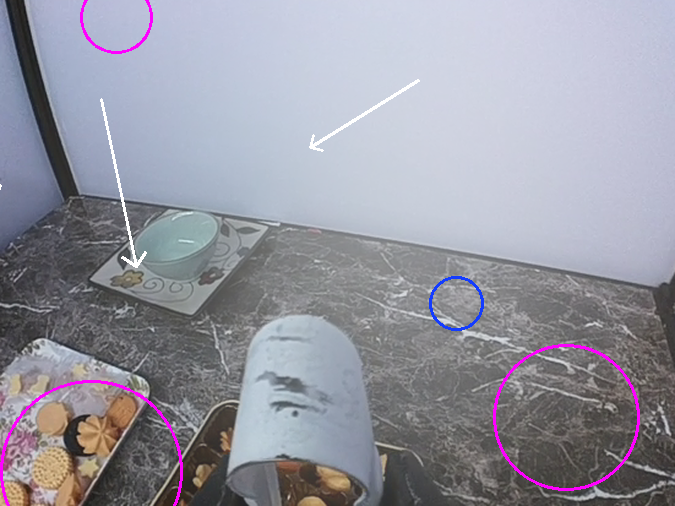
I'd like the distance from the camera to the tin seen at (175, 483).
10.7 inches

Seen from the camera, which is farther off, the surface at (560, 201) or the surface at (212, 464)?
The surface at (560, 201)

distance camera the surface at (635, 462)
12.0 inches

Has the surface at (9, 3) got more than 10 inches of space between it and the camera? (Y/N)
Y

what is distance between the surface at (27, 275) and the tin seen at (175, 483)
20.4 inches

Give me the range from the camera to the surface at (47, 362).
16.3 inches

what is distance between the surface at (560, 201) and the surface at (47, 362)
27.3 inches

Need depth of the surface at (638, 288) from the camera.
19.8 inches

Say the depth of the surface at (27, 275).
22.5 inches

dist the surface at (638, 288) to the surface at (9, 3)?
47.9 inches

